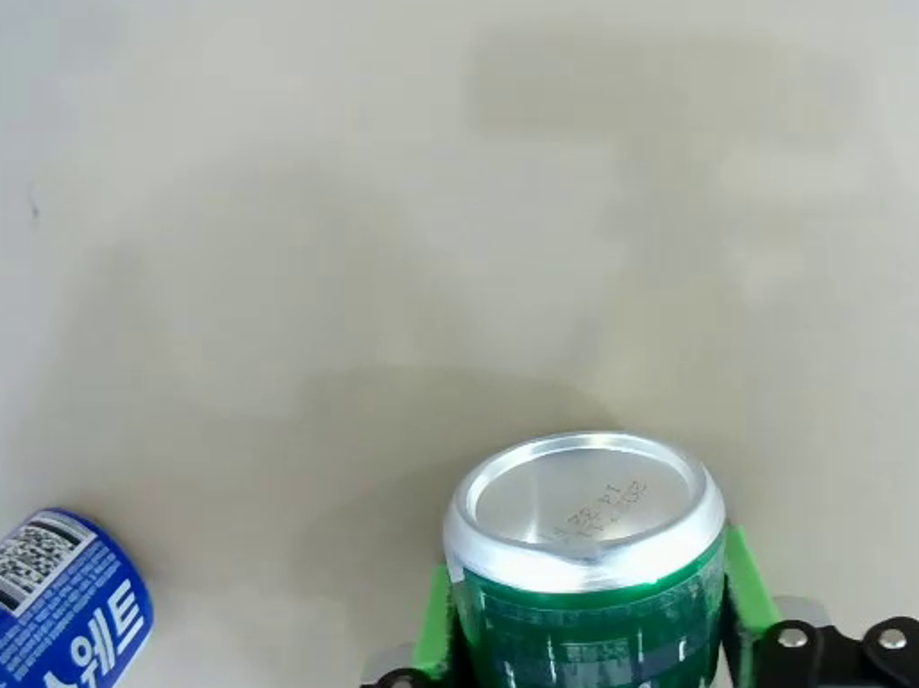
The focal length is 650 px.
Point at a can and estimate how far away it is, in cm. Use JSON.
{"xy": [585, 533], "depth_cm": 10.7}
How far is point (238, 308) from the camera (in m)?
0.131
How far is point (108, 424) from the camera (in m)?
0.144
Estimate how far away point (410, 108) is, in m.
0.115
